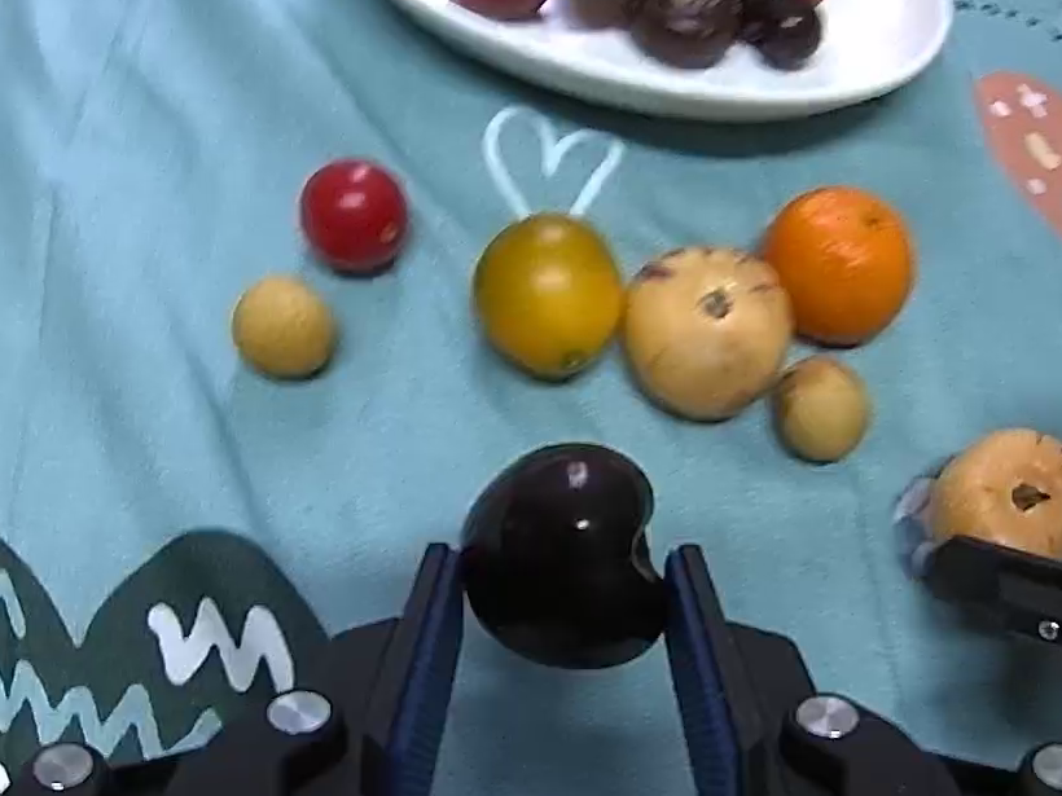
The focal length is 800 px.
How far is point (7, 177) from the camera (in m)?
0.207
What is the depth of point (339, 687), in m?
0.083
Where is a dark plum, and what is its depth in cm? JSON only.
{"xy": [562, 566], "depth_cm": 10.8}
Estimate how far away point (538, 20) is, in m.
0.263
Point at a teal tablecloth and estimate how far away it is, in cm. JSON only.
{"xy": [143, 84], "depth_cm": 23.2}
